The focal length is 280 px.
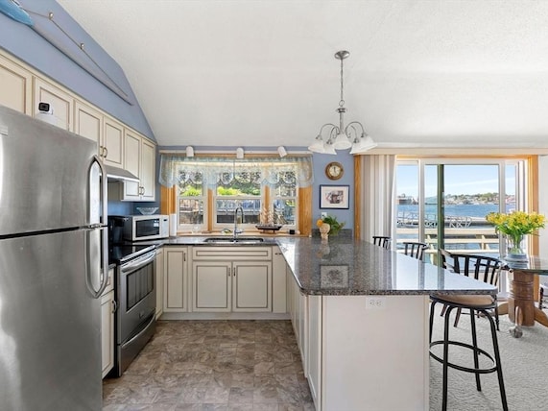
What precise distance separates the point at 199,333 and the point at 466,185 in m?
4.35

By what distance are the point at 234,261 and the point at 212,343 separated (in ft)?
3.08

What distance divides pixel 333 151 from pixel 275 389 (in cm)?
194

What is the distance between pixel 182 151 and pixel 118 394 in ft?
9.42

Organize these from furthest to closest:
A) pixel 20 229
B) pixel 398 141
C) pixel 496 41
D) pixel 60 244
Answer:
pixel 398 141 > pixel 496 41 > pixel 60 244 > pixel 20 229

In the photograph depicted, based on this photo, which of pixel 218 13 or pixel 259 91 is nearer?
pixel 218 13

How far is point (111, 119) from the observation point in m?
2.59

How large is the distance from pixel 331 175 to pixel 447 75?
5.63ft

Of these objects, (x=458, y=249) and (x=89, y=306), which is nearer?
(x=89, y=306)

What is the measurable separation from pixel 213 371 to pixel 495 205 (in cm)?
460

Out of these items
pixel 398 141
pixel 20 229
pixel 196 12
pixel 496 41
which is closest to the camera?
pixel 20 229

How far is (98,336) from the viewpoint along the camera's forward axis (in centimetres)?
156

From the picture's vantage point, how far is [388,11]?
2.19 metres

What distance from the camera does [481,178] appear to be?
4396mm

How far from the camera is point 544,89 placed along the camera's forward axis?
3207 mm

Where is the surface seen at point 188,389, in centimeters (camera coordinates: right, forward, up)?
(-65, 207, -139)

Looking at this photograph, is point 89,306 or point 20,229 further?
point 89,306

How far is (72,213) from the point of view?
51.2 inches

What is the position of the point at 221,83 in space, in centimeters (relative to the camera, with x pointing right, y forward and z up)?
(-58, 300, 133)

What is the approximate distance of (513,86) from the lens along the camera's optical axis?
10.4 ft

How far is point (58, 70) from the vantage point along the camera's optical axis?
73.4 inches

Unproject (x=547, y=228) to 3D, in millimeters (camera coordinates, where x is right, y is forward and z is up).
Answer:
(3902, 4179, -323)

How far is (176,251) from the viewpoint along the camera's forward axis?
3.34 m
